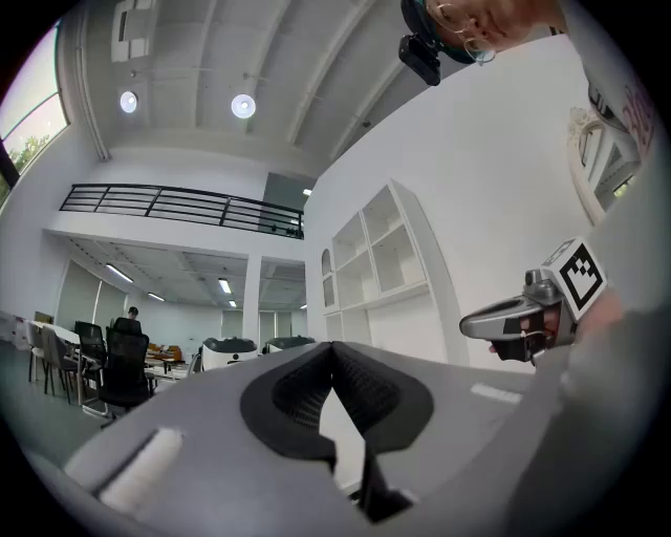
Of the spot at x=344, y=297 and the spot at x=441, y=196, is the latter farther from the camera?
nope
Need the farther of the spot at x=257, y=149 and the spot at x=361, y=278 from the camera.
the spot at x=257, y=149
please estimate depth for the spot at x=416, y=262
0.92 m
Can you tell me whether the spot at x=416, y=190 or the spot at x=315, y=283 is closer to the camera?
the spot at x=416, y=190
